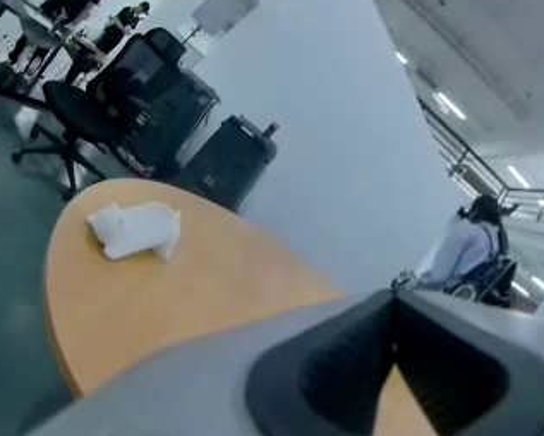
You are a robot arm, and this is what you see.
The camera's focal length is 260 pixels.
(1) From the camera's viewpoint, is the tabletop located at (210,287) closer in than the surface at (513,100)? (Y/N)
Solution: Y.
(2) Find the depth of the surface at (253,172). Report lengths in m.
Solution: Roughly 2.29 m from the viewpoint.
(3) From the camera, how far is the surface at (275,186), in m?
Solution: That's 2.80 m.
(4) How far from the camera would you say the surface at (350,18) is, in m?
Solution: Approximately 2.42 m.
